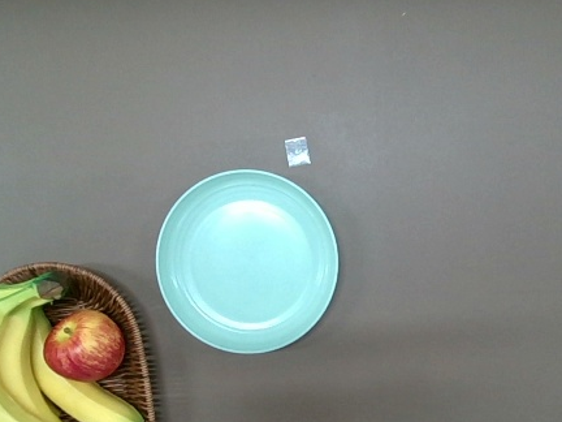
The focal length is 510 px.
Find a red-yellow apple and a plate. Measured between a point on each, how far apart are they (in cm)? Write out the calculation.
Red-yellow apple: pixel (85, 349), depth ≈ 51.3 cm
Plate: pixel (246, 252), depth ≈ 55.9 cm
Difference in the image plane ≈ 18.9 cm
Depth difference = 55.9 - 51.3 = 4.6 cm
Straight-line distance = √(difference in the image plane² + depth difference²) = √(18.9² + 4.6²) = 19.5 cm
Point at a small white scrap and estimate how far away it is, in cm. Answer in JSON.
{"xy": [295, 147], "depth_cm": 55.5}
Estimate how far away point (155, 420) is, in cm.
58.3
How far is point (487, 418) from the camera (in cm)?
56.2
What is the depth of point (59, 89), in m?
0.566
